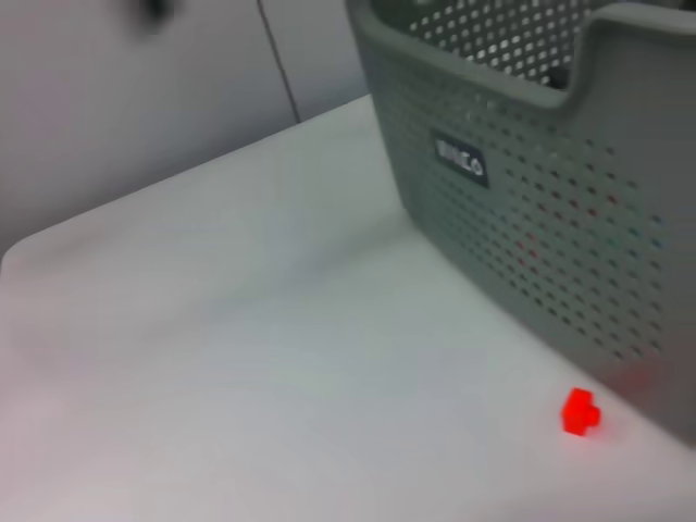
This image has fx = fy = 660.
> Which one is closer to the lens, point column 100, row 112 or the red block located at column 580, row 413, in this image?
Of point column 100, row 112 and the red block located at column 580, row 413, the lower depth value goes to the red block located at column 580, row 413.
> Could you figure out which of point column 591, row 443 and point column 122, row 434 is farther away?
Seen from the camera, of point column 591, row 443 and point column 122, row 434 the further one is point column 122, row 434.
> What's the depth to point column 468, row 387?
The photo places point column 468, row 387 at a depth of 13.7 inches.
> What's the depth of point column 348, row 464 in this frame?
Along the camera's viewing axis, point column 348, row 464 is 13.0 inches out.
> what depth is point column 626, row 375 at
The photo places point column 626, row 375 at a depth of 11.5 inches.
